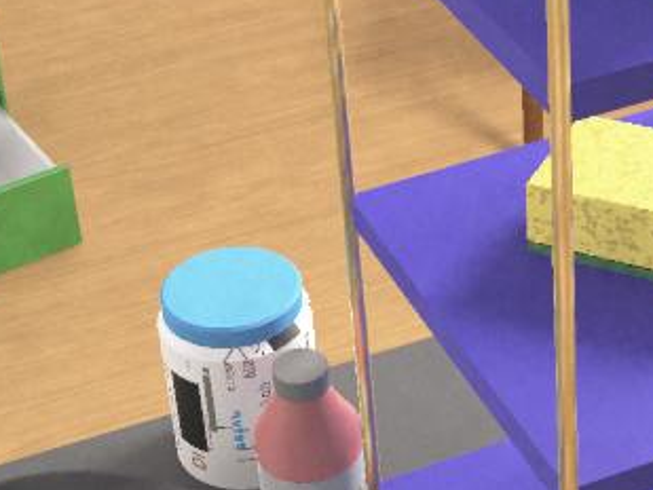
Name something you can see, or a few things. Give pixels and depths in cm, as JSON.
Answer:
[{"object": "bottle", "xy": [311, 474], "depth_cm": 110.2}]

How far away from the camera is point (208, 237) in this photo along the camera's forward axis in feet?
9.238

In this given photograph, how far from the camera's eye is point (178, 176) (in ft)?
9.667

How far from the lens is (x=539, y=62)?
787 mm

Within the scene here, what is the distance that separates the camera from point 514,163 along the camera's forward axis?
3.595 ft

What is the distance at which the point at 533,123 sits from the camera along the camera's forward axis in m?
2.853
